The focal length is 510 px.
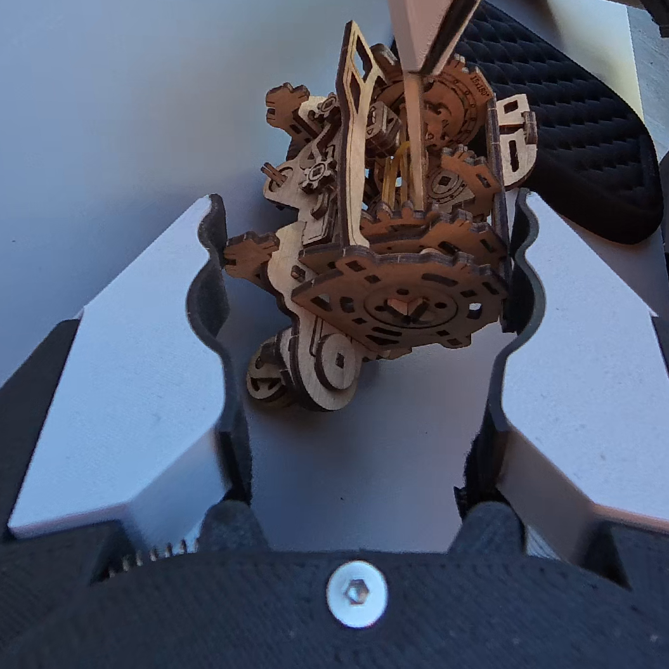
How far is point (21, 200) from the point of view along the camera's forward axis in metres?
0.152

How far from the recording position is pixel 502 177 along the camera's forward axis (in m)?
0.134

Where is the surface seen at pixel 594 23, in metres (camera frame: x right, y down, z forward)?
(0.223, -0.266, 0.378)

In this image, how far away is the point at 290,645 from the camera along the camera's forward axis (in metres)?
0.054

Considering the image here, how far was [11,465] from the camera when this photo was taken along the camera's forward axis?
74 millimetres

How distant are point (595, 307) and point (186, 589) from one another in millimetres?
74

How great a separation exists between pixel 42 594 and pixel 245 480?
0.085 m

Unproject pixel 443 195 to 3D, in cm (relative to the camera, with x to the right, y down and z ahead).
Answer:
(3.1, -4.0, 13.6)

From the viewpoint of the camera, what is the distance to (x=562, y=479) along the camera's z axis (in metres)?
0.066

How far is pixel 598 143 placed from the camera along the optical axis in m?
0.268

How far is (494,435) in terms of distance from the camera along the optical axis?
74 millimetres

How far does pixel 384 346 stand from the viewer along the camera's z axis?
5.70 inches

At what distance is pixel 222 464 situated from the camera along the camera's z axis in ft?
0.258

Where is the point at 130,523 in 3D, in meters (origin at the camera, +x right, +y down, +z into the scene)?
(-0.024, 0.021, 0.069)

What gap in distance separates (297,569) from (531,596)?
0.076 ft
